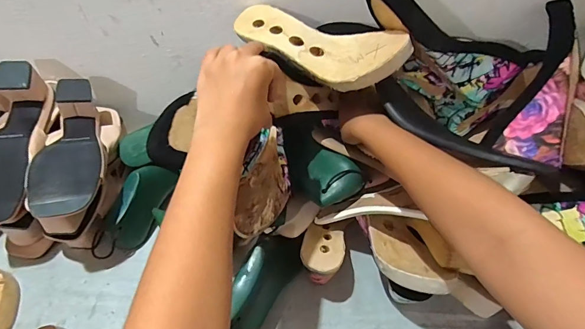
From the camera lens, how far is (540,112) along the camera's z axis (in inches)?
17.06

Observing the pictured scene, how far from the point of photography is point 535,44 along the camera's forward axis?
0.522 metres

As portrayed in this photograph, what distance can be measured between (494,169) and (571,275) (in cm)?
16.8

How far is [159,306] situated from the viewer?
0.226 m

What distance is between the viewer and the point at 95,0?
50.9 cm

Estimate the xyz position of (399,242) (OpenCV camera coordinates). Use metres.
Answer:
(0.151, 0.110, 0.507)

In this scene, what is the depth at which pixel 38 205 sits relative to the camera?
1.534 ft

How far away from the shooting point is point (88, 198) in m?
0.496

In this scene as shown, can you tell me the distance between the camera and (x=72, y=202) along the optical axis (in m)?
0.486

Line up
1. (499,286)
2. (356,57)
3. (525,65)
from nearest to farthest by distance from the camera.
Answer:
(499,286) < (356,57) < (525,65)

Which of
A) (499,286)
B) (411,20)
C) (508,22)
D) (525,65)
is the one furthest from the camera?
(508,22)

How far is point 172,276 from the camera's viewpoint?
0.785 feet

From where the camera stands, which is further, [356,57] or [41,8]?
[41,8]

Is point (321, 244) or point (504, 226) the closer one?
point (504, 226)

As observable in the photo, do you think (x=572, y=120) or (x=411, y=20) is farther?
(x=572, y=120)

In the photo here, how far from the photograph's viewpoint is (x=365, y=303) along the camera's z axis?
549 millimetres

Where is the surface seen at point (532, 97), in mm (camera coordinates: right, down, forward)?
(303, -84, 446)

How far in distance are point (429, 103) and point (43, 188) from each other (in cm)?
53.9

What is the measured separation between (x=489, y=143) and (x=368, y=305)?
29.1 centimetres

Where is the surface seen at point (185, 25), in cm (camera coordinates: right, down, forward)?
(-15.6, -20.5, 53.3)

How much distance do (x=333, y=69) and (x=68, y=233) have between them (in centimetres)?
43.5

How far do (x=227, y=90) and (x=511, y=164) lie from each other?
30.9cm

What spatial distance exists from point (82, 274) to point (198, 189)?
0.425 m
